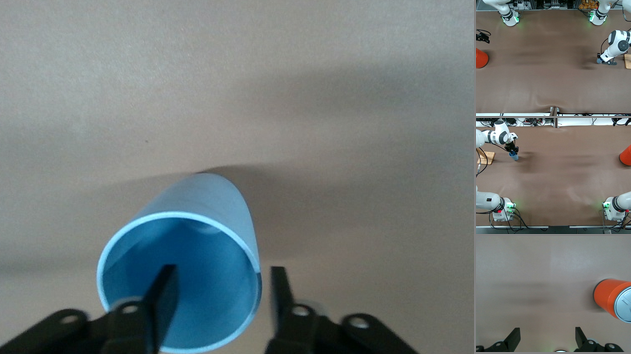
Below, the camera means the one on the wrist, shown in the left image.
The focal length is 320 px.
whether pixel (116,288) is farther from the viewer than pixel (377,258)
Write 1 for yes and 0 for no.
0

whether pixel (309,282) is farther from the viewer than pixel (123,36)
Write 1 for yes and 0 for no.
1

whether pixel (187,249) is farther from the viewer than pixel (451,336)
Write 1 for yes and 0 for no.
0

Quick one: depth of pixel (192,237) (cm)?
25.0

